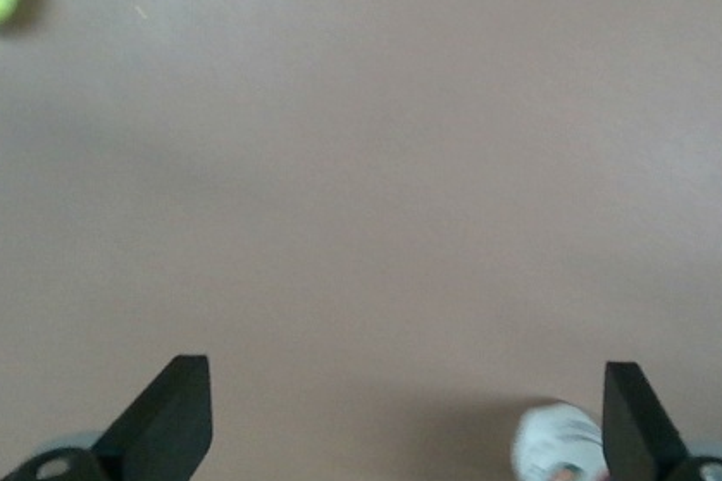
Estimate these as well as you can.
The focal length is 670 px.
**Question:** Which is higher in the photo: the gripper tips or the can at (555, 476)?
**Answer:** the gripper tips

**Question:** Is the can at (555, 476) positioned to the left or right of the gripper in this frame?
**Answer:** right

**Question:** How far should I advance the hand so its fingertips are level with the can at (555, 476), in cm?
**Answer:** 26.5

